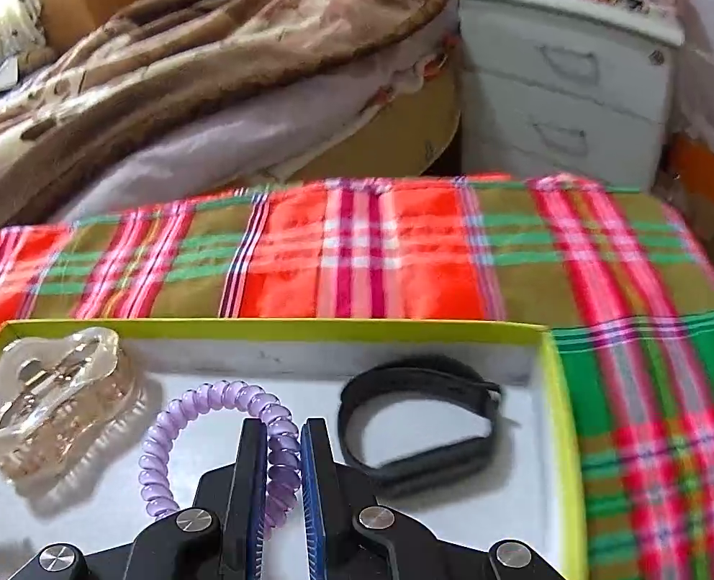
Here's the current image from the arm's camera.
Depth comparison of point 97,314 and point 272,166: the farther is point 272,166.
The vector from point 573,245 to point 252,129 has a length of 0.400 m.
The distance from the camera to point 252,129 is 0.504 m.
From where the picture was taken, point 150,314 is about 0.223 m away.
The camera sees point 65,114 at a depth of 0.626 m.
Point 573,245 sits 0.239 m from the camera.
